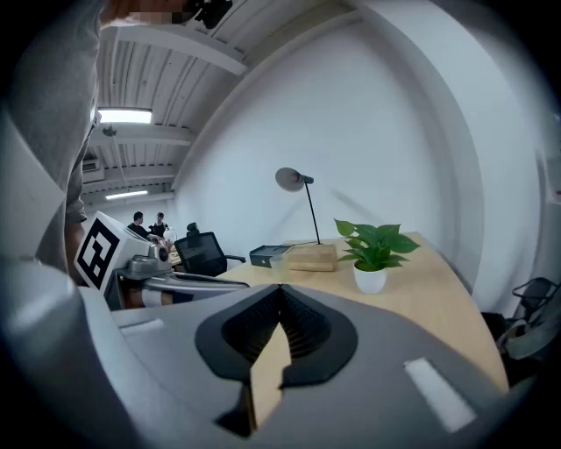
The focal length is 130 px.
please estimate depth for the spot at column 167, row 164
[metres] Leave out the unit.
2.65
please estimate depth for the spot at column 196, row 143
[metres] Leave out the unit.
1.85
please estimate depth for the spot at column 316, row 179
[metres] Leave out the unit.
0.94
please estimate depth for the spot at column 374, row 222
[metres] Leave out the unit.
0.74
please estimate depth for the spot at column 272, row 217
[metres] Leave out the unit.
1.26
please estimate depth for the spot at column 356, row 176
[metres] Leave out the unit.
0.77
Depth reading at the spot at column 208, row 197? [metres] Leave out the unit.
1.99
